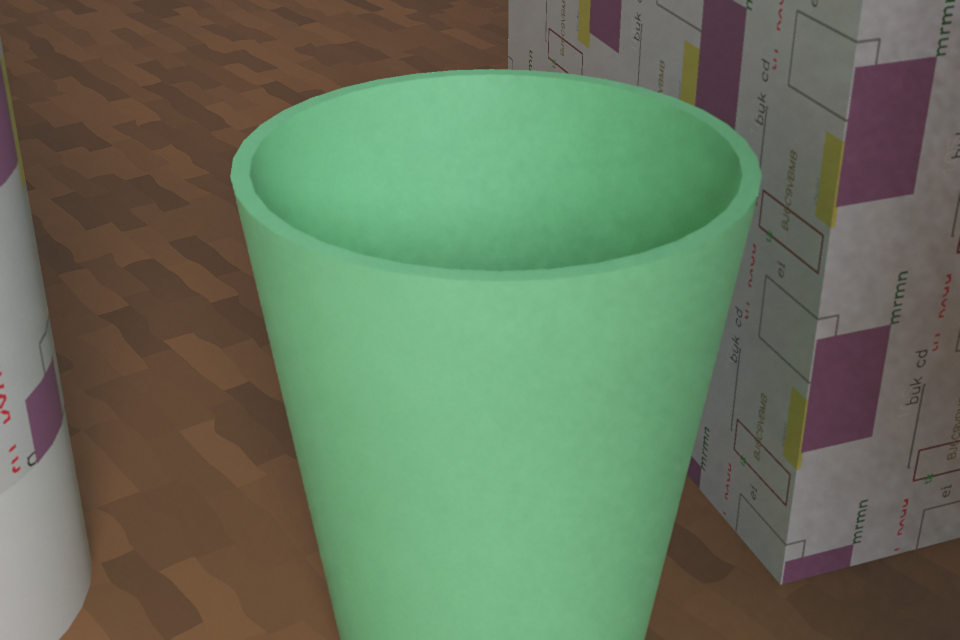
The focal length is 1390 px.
**Question:** So which is further, the point at (82, 568) or the point at (266, 13)?
**Answer:** The point at (266, 13).

**Question:** How far off is the point at (909, 186) from the cup located at (494, 382) in centimetres?
**Answer:** roughly 9.4 cm

**Question:** Could you estimate how far the cup located at (494, 382) is from the camera in centimetres?
**Answer:** Approximately 20.0 cm.

**Question:** What is the depth value of the point at (947, 140) in centimetres?
**Answer:** About 24.6 cm from the camera.

**Question:** Find the distance between the point at (137, 495) and the camera. Give it in centimetres.
**Answer:** It's 31.3 cm away.

